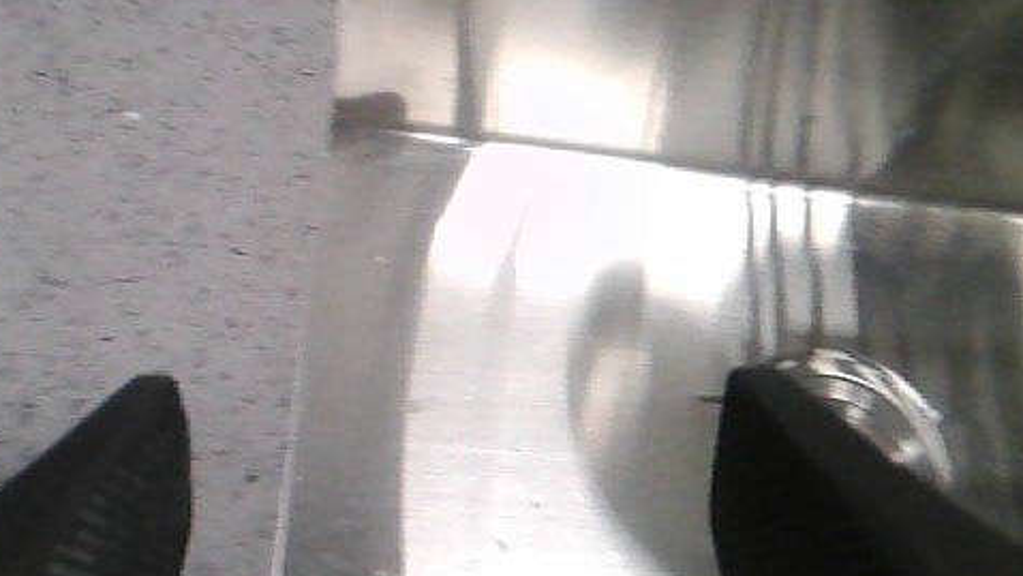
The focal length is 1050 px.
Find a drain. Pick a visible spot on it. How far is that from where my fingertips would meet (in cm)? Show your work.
Where the fingertips would meet: pixel (463, 443), depth ≈ 12.0 cm
Drain: pixel (878, 418), depth ≈ 54.9 cm
Ahead = object depth - fingertip depth = 54.9 - 12.0 = 42.9 cm
Right of the fingertips ≈ 21.5 cm
Down from the fingertips ≈ 9.3 cm
Distance = √(ahead² + right² + down²) = √(42.9² + 21.5² + 9.3²) = 48.9 cm
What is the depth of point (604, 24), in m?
0.472
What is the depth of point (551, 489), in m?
0.471
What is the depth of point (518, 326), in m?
0.504
